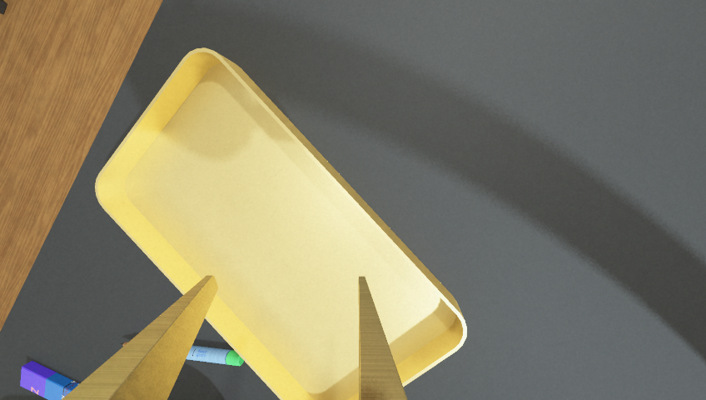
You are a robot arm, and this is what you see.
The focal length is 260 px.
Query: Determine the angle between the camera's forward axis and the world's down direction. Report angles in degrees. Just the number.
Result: 13
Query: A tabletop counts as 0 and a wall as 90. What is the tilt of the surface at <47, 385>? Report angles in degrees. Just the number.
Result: 1
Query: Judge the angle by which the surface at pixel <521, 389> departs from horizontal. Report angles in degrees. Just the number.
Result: 0
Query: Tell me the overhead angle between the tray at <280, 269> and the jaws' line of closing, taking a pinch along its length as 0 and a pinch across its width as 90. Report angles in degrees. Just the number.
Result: 46
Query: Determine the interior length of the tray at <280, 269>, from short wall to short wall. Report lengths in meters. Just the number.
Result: 0.301
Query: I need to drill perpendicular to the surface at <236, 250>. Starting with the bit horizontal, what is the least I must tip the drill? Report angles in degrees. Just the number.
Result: 90
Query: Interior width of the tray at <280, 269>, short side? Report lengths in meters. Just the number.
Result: 0.168
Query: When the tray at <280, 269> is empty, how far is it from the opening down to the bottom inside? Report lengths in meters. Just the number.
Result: 0.024
